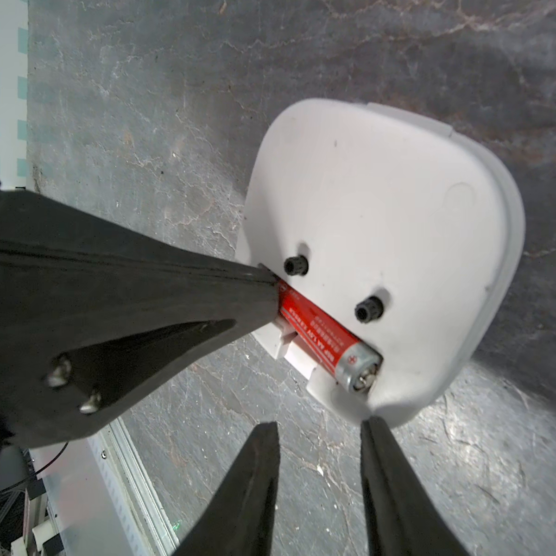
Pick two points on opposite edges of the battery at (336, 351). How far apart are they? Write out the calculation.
Real size: about 4.2 cm
Endpoints: (279, 308), (374, 380)
Size in pixels = sqrt((374 - 279)^2 + (380 - 308)^2) = 119 px
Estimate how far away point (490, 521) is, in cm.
11.6
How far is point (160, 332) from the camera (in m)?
0.111
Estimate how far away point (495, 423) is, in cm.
11.2
